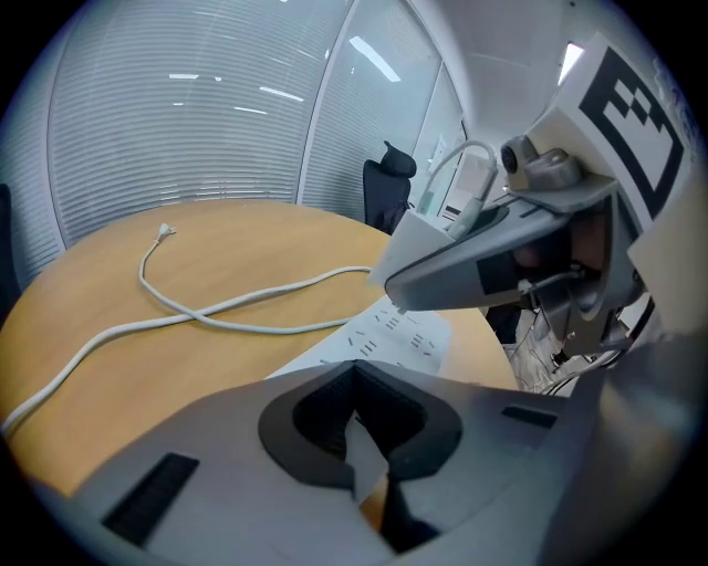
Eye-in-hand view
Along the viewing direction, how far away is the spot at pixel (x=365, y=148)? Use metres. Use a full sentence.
From the viewpoint of this photo, the spot at pixel (x=365, y=148) is 0.911 m away.

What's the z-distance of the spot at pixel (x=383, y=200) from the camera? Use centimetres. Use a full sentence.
The range from the camera to the spot at pixel (x=383, y=200) is 93.4 cm.

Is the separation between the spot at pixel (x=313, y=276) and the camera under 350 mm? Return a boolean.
true

